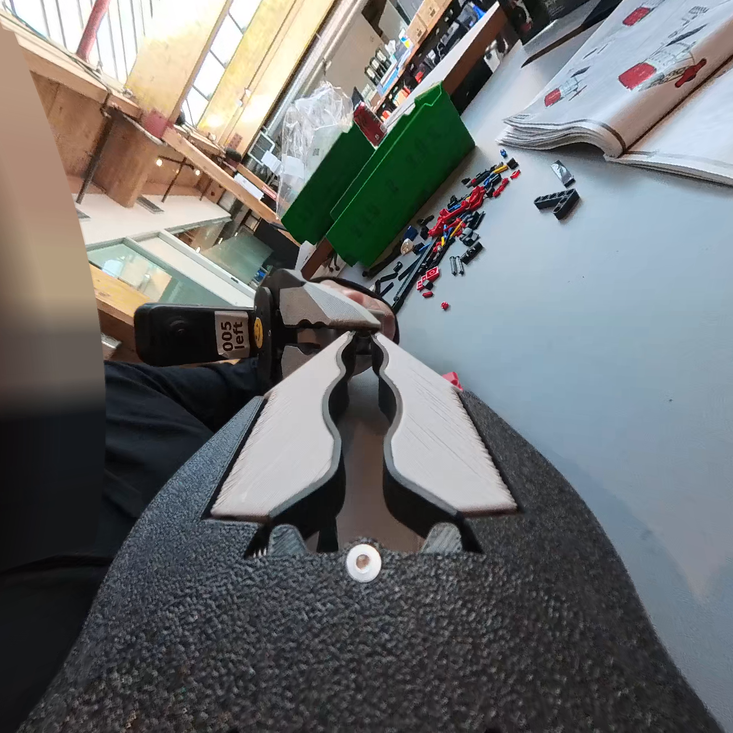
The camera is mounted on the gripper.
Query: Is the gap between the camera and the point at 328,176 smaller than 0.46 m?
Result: no
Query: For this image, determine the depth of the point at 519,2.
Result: approx. 0.521 m
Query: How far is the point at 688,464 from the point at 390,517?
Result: approx. 0.167 m
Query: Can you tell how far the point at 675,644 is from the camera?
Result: approx. 0.101 m
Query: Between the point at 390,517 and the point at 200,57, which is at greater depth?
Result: the point at 200,57
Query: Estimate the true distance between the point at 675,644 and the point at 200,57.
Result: approx. 6.086 m
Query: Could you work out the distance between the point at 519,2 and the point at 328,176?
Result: approx. 0.437 m
